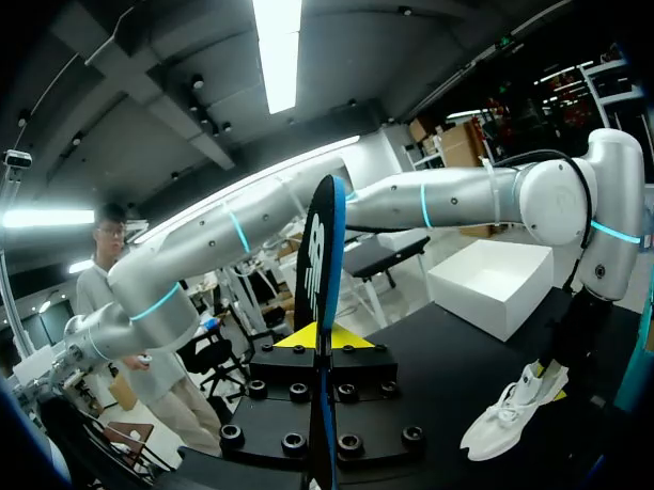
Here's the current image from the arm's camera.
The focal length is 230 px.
1. From where this photo was taken, how far away is the surface at <364, 258>, in feet? Return JSON.
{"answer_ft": 6.0}
2. Estimate how far from the lens the surface at <260, 152> is. I need it in feet. Return JSON.
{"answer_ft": 15.2}
3. How far does the camera sit from the surface at <289, 100>, in feet? Return JSON.
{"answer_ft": 6.6}
